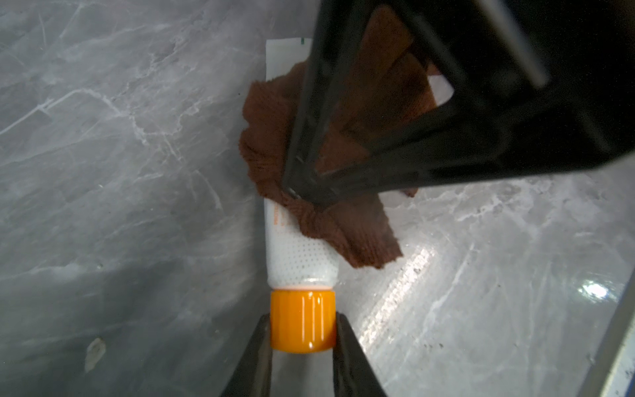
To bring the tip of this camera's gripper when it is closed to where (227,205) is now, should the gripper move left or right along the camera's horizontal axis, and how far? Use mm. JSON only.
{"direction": "left", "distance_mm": 46}

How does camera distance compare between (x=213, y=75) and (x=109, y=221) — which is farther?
(x=213, y=75)

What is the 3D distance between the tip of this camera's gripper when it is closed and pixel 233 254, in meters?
0.053

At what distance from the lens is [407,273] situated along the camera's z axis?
0.124 metres

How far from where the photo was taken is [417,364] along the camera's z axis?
11.3cm

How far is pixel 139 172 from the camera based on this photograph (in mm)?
129

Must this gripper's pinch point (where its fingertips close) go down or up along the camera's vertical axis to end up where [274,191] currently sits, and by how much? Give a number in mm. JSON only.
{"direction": "up", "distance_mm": 54}

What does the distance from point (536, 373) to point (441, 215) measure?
8.8cm

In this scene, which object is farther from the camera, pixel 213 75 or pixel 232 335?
pixel 213 75

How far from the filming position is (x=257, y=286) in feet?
0.385

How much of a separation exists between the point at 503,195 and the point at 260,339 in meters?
0.159

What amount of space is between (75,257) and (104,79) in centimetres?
10.5

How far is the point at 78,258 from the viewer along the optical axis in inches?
4.59

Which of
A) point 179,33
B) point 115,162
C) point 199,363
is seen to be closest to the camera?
point 199,363

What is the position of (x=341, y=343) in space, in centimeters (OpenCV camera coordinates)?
(1.2, 4.9, 8.0)

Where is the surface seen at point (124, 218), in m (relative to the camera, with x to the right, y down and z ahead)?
(-0.101, 0.010, 0.123)

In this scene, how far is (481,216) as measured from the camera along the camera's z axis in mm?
134

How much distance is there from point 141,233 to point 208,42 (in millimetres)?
126

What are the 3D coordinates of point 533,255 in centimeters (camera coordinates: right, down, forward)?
(13.3, 3.1, 13.1)

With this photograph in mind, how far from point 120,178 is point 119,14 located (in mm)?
117

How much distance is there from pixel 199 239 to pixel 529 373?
7.35 inches

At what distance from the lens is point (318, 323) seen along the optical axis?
0.088 meters

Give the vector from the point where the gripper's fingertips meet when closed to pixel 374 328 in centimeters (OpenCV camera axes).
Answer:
(3.5, 1.3, 2.1)

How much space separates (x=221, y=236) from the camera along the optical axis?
12.3 cm

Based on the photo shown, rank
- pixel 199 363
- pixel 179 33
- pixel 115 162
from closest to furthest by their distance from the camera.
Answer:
pixel 199 363, pixel 115 162, pixel 179 33

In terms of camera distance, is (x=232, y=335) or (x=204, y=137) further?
(x=204, y=137)

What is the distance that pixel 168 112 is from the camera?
0.139 m
